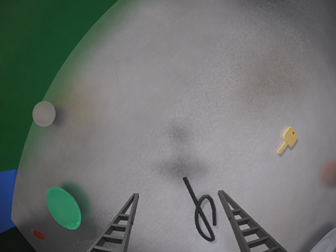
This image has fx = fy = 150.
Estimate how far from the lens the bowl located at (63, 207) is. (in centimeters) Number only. 18.7
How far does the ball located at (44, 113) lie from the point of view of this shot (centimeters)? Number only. 16.7
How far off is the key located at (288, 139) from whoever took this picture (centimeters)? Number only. 16.8
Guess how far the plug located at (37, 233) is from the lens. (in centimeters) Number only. 18.4
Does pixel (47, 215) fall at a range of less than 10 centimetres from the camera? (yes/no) No
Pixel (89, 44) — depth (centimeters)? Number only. 20.1
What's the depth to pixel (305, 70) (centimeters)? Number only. 17.2
